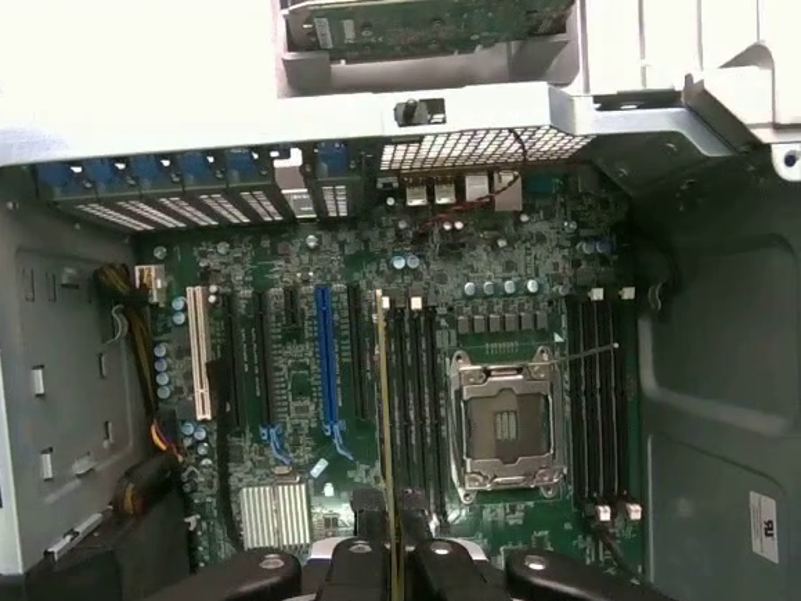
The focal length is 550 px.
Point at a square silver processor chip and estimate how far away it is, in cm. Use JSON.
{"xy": [507, 407], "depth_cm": 35.8}
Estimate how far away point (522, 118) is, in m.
0.21
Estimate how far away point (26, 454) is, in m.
0.23
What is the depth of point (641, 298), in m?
0.35
